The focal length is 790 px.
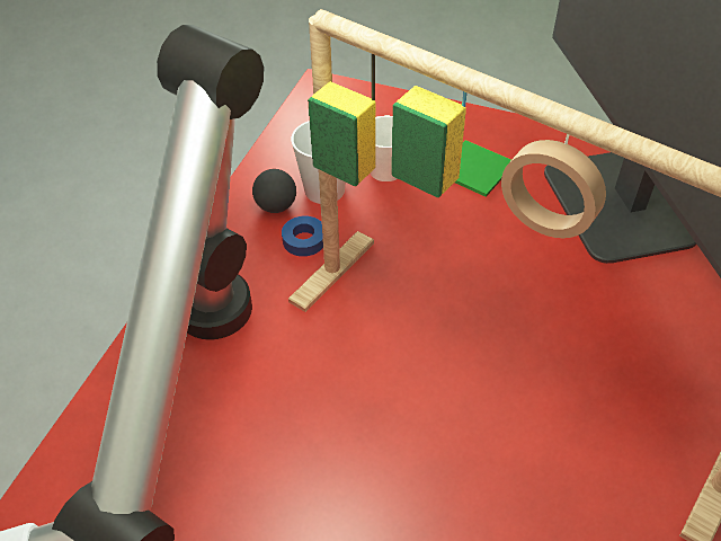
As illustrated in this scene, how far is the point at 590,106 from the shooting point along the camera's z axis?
2.501 meters

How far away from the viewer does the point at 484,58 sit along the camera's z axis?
2.682 meters

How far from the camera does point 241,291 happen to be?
106.2 centimetres

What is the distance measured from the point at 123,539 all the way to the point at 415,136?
471 millimetres

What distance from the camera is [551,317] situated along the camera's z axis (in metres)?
1.072

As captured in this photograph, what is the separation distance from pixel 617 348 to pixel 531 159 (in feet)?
1.335

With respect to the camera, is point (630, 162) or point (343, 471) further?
point (630, 162)

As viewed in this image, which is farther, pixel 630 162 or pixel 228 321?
pixel 630 162

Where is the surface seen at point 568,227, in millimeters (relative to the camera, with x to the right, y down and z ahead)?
(201, -42, 764)

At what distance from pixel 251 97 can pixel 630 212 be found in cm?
62.3

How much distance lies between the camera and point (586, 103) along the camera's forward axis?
2.512 meters

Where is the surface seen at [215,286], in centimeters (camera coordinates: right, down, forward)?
(-17.9, 2.0, 97.8)

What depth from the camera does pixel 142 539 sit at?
2.367 feet

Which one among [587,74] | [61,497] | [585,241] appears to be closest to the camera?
[61,497]

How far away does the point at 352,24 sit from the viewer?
31.56 inches

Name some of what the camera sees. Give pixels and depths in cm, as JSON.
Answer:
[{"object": "tile", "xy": [480, 168], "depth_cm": 126.3}, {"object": "sponge", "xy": [343, 133], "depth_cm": 85.6}, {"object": "ball", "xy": [274, 191], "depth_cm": 116.1}]

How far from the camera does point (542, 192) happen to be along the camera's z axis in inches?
48.64

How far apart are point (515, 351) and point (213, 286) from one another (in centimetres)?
39.9
